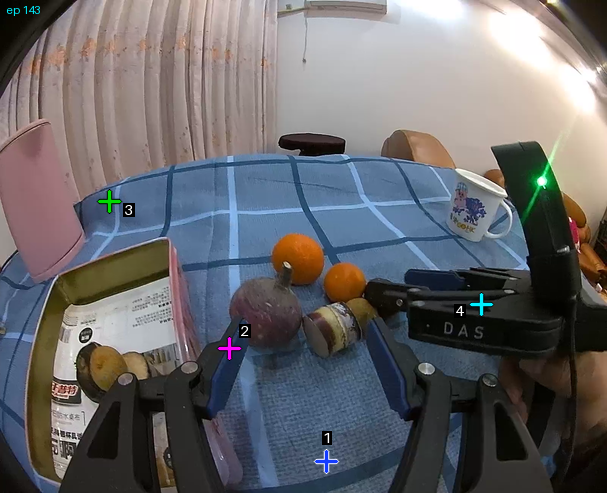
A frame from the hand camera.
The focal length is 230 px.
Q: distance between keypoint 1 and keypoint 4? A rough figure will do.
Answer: Approx. 12 cm
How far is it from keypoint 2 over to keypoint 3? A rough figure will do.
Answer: Approx. 39 cm
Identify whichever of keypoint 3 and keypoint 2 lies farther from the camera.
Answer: Keypoint 3
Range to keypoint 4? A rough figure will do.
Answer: Approx. 9 cm
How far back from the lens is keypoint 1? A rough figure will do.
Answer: Approx. 10 cm
